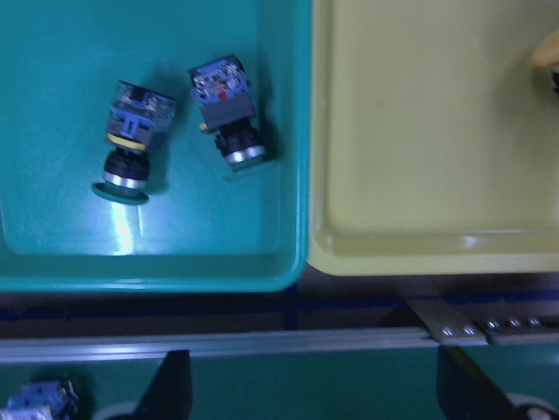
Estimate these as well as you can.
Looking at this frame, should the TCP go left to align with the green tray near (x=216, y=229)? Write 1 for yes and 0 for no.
1

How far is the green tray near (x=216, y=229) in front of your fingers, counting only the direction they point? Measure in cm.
15.2 centimeters

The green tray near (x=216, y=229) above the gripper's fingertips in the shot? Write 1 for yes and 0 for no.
1

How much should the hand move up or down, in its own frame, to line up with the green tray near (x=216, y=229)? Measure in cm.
2.6 centimeters up

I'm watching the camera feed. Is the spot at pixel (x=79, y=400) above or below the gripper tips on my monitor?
below

